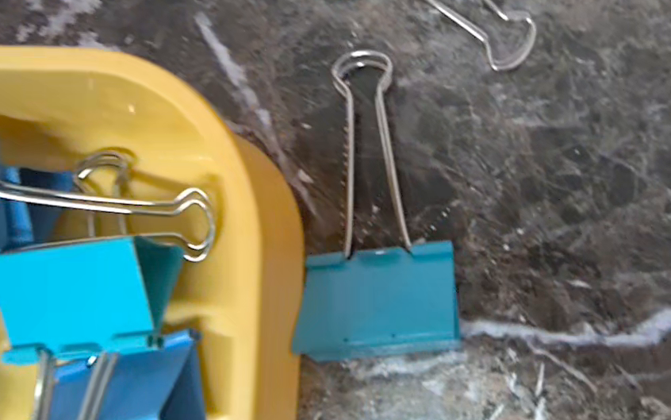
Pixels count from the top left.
Input: Depth estimate for pixel (x=446, y=234), please. Tell me briefly.
Output: Pixel (x=446, y=234) sits about 7.2 inches away.
Input: Compute the depth of pixel (x=667, y=373) in camera coordinates. Tell me briefly.
Output: Pixel (x=667, y=373) sits about 6.3 inches away.
Input: How far into the scene is pixel (x=124, y=344), counting from the camera? Tell me briefly.
Output: It's 7.2 inches away.
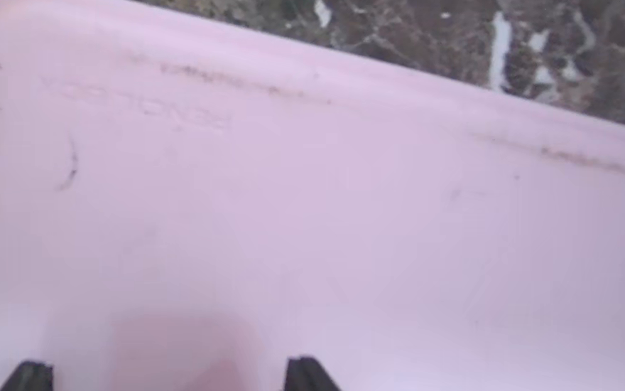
Input: Depth estimate for pixel (x=258, y=153), please. Tell me briefly.
Output: Pixel (x=258, y=153) sits about 4.2 inches away.
Input: Compute the depth of pixel (x=609, y=146) in camera coordinates. Tell me briefly.
Output: Pixel (x=609, y=146) sits about 6.0 inches away.
Input: How far into the scene is pixel (x=168, y=320), counting from the camera? Tell me briefly.
Output: It's 4.2 inches away.
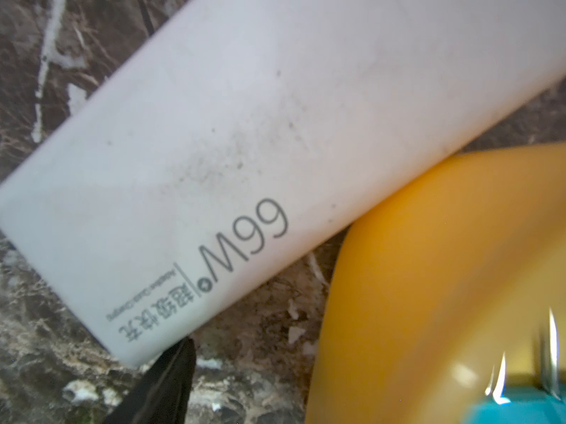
Input: Depth estimate for pixel (x=210, y=297), please. Tell me briefly.
Output: Pixel (x=210, y=297) sits about 2.5 inches away.
Input: Compute the depth of pixel (x=37, y=400) in camera coordinates. Tell me briefly.
Output: Pixel (x=37, y=400) sits about 3.9 inches away.
Input: How far into the scene is pixel (x=22, y=336), counting from the camera? Tell me briefly.
Output: It's 3.7 inches away.
